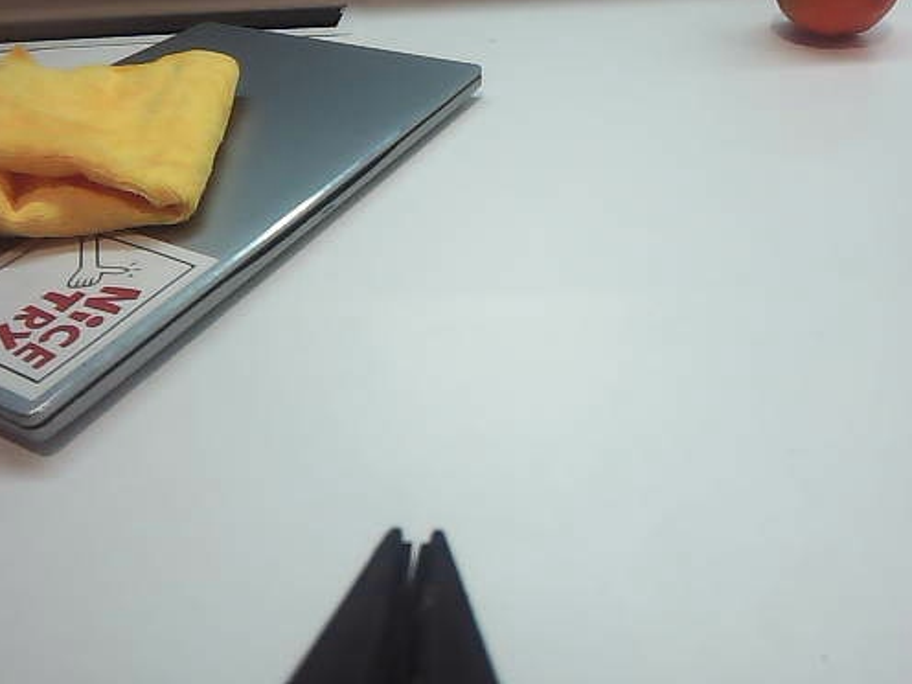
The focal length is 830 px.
**What's the distance between the gripper's fingertips and the white sticker at (50, 307)?
(A) 0.19 m (B) 0.29 m**
(B)

**How far away does the laptop at (311, 125) sit from the point where this was shot?
(A) 0.46 m (B) 1.25 m (C) 0.76 m**
(A)

**how far left or right do the fingers have to go to be in line with the laptop at (311, 125)
(A) left: 0.10 m (B) right: 0.10 m**
(A)

